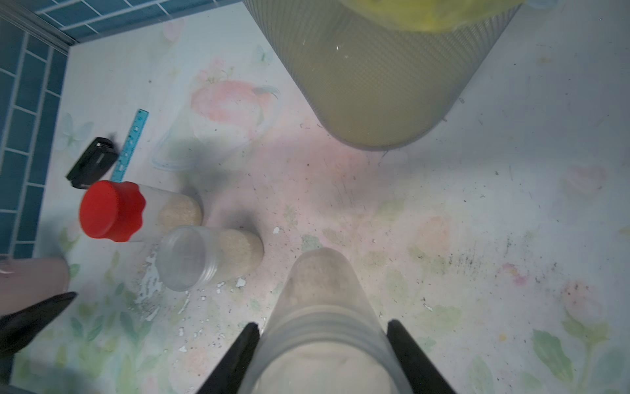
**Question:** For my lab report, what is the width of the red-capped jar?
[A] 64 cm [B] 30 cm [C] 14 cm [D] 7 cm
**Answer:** D

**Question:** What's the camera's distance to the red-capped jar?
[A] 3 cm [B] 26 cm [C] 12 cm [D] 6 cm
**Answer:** B

